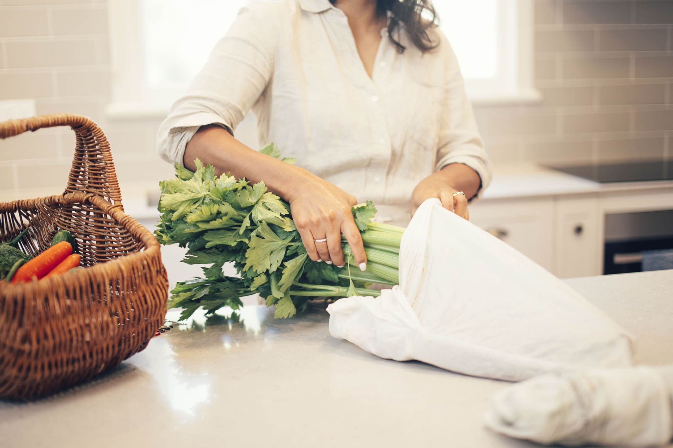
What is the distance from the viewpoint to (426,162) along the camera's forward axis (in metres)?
1.25

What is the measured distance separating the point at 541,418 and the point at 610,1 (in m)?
2.46

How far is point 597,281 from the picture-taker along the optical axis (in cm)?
103

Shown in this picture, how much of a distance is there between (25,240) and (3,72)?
1.59 m

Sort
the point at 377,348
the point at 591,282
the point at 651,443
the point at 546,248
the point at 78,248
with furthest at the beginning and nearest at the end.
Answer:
the point at 546,248 → the point at 591,282 → the point at 78,248 → the point at 377,348 → the point at 651,443

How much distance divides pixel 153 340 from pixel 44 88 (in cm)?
173

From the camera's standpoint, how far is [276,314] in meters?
0.81

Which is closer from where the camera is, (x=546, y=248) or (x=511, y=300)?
(x=511, y=300)

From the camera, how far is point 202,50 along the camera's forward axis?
233 cm

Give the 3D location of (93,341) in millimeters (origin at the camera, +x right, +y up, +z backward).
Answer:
(-276, -133, -623)

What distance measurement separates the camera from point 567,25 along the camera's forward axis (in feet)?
7.88

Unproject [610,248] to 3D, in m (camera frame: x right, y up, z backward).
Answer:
(1.00, -0.09, -2.01)

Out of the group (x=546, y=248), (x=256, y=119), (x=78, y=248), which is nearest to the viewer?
(x=78, y=248)

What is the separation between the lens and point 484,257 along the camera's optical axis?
677 millimetres

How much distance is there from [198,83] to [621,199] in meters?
1.59

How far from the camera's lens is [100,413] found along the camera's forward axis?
612mm

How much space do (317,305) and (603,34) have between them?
2.14m

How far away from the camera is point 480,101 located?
7.80 ft

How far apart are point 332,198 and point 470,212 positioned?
1.18 metres

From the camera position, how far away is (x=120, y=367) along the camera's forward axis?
2.36ft

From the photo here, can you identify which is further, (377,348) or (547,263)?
(547,263)

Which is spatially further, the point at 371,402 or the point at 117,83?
the point at 117,83

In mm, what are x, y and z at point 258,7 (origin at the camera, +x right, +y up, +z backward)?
(-157, 435, -1100)
